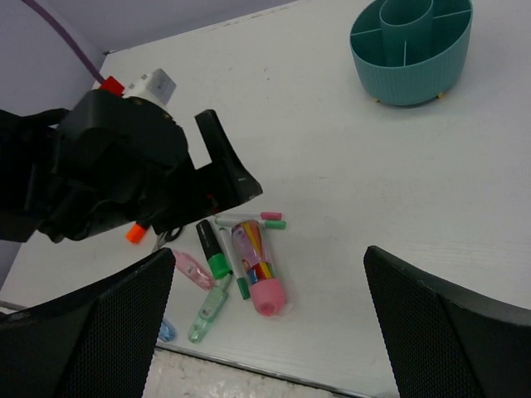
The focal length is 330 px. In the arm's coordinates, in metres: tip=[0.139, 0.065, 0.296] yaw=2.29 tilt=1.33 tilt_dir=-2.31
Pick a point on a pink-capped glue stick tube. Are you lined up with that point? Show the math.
Pink-capped glue stick tube: at (258, 265)
Spot straight below the gripper: (374, 310)
Error right in the picture ≈ -0.136 m
Error up in the picture ≈ 0.059 m
Picture right, in the arm's axes = (cos(yaw), sin(yaw)) = (cos(2.29), sin(2.29)) = (-0.659, 0.752)
Picture up, in the arm's axes = (-sin(yaw), cos(yaw)) = (-0.752, -0.659)
Move = error right × picture right + error up × picture up = -0.136 × (-0.659, 0.752) + 0.059 × (-0.752, -0.659) = (0.045, -0.141) m
Target = tip + move = (0.139, 0.065) + (0.045, -0.141) = (0.184, -0.076) m
Distance to move = √(0.045² + (-0.141)²) = 0.148 m
Lined up (within 0.02 m)? 0.148 ≥ 0.02, so no
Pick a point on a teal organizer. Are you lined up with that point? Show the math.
Teal organizer: at (411, 46)
Spot straight below the gripper: (374, 310)
Error right in the picture ≈ 0.099 m
Error up in the picture ≈ 0.312 m
Picture right, in the arm's axes = (cos(yaw), sin(yaw)) = (cos(2.29), sin(2.29)) = (-0.659, 0.752)
Picture up, in the arm's axes = (-sin(yaw), cos(yaw)) = (-0.752, -0.659)
Move = error right × picture right + error up × picture up = 0.099 × (-0.659, 0.752) + 0.312 × (-0.752, -0.659) = (-0.300, -0.131) m
Target = tip + move = (0.139, 0.065) + (-0.300, -0.131) = (-0.161, -0.066) m
Distance to move = √((-0.300)² + (-0.131)²) = 0.327 m
Lined up (within 0.02 m)? 0.327 ≥ 0.02, so no
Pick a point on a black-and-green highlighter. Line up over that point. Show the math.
Black-and-green highlighter: at (211, 247)
Spot straight below the gripper: (374, 310)
Error right in the picture ≈ -0.229 m
Error up in the picture ≈ 0.102 m
Picture right, in the arm's axes = (cos(yaw), sin(yaw)) = (cos(2.29), sin(2.29)) = (-0.659, 0.752)
Picture up, in the arm's axes = (-sin(yaw), cos(yaw)) = (-0.752, -0.659)
Move = error right × picture right + error up × picture up = -0.229 × (-0.659, 0.752) + 0.102 × (-0.752, -0.659) = (0.074, -0.239) m
Target = tip + move = (0.139, 0.065) + (0.074, -0.239) = (0.213, -0.174) m
Distance to move = √(0.074² + (-0.239)²) = 0.250 m
Lined up to begin with (within 0.02 m)? 0.250 ≥ 0.02, so no
